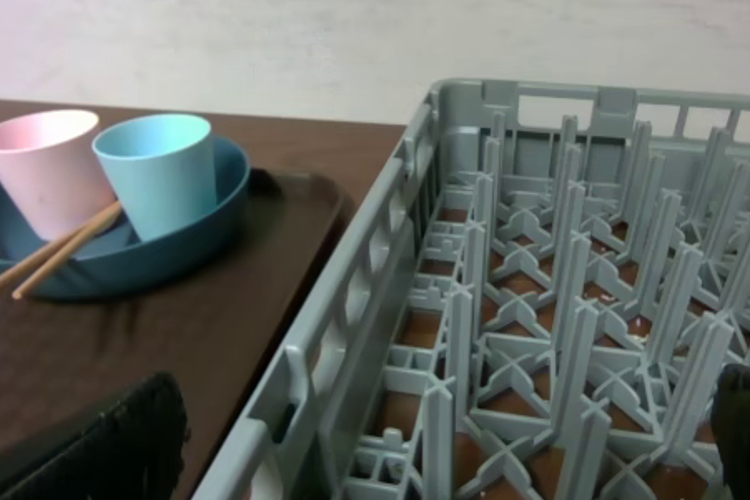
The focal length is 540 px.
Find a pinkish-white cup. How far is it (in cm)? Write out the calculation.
Pixel: (35, 148)
Edges: (9, 193), (94, 137)
Size in the image = √((94 - 9)² + (193 - 137)²) = 102 px
Actual size ≈ 7.0 cm
Distance from the camera = focal length · actual size / size in the image = 540 · 7.0 / 102 = 37.1 cm
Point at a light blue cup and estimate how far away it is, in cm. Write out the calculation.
Pixel: (135, 160)
Edges: (116, 192), (212, 144)
Size in the image = √((212 - 116)² + (192 - 144)²) = 107 px
Actual size ≈ 7.1 cm
Distance from the camera = focal length · actual size / size in the image = 540 · 7.1 / 107 = 35.8 cm
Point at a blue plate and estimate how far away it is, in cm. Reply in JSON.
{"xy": [120, 264], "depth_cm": 33.4}
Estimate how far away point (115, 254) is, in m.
0.328
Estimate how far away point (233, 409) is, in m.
0.286
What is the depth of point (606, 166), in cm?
46.7
